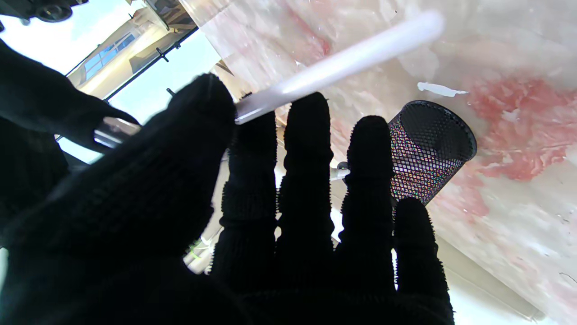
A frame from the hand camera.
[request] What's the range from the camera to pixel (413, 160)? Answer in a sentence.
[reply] Judging by eye, pixel (413, 160) is 234 millimeters from the camera.
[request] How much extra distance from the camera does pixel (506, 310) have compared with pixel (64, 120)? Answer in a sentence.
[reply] With pixel (64, 120) set to zero depth, pixel (506, 310) sits at 282 millimeters.
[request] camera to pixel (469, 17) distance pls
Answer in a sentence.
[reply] Judging by eye, pixel (469, 17) is 149 millimeters from the camera.
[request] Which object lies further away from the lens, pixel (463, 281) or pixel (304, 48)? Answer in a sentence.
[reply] In terms of distance to the camera, between pixel (463, 281) and pixel (304, 48) the larger belongs to pixel (463, 281).
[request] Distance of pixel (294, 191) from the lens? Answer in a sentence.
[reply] From where the picture was taken, pixel (294, 191) is about 114 millimeters away.
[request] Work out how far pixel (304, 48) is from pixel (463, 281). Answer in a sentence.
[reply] Pixel (304, 48) and pixel (463, 281) are 454 millimeters apart.
